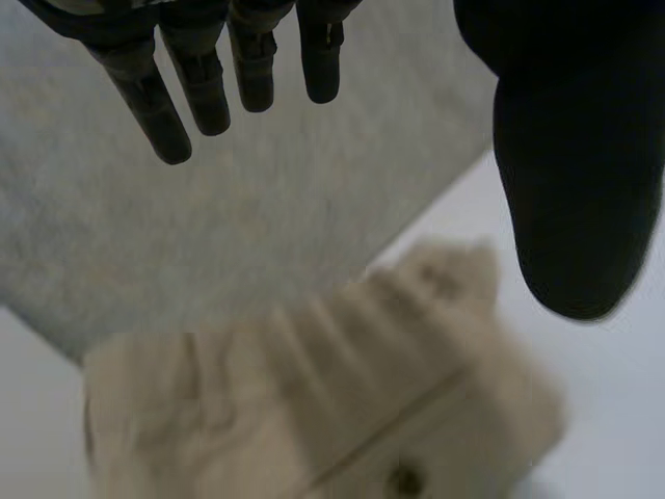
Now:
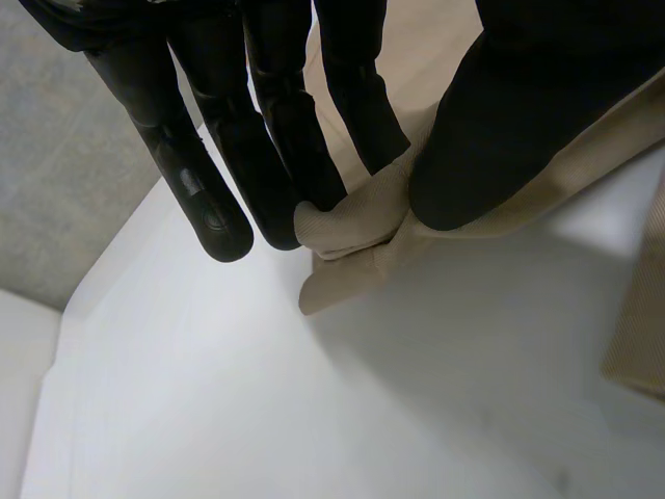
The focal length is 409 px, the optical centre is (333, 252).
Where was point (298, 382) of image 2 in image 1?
out of view
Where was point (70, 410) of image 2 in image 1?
out of view
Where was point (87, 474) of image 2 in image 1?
out of view
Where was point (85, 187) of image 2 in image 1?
[244, 316]
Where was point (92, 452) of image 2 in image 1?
out of view
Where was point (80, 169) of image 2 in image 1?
[244, 298]
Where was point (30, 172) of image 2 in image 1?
[200, 294]
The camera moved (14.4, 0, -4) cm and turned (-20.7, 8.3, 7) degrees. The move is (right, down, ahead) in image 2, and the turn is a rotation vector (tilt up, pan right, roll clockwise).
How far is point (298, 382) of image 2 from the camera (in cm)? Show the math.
In image 1: out of view, so can't triangulate
Depth: about 18.1 cm
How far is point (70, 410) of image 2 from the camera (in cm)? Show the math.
In image 1: out of view, so can't triangulate
Depth: about 35.4 cm
